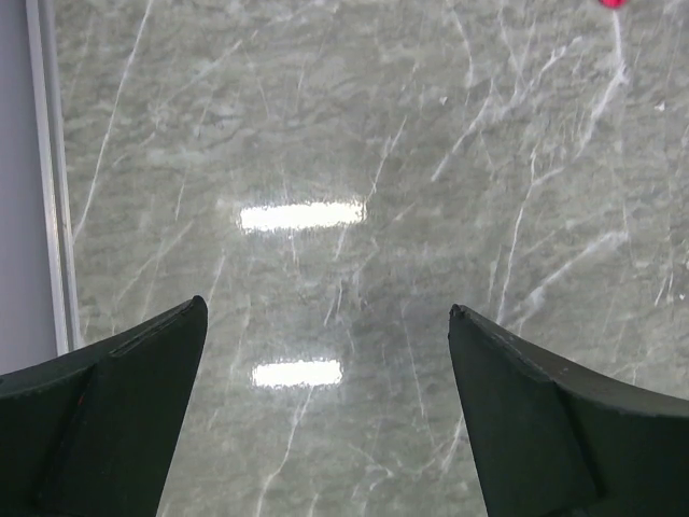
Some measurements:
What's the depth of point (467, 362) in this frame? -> 12.7 cm
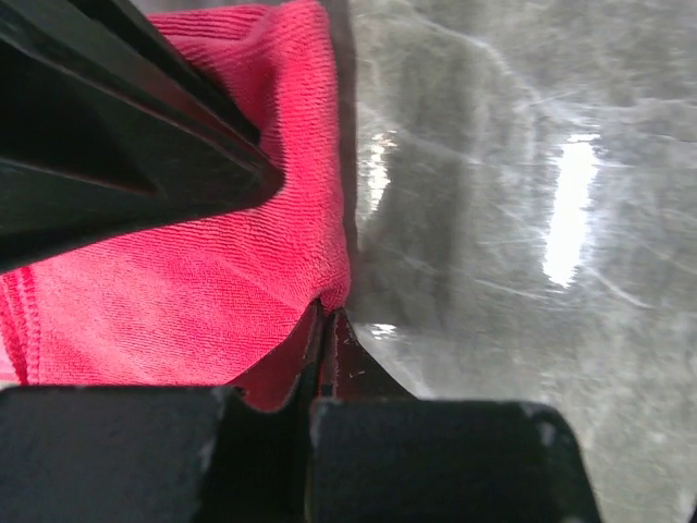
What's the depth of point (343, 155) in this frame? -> 13.3 cm
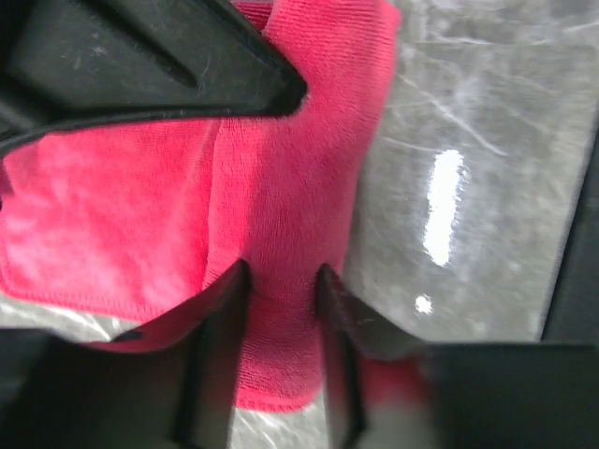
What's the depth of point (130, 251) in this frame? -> 15.8 cm
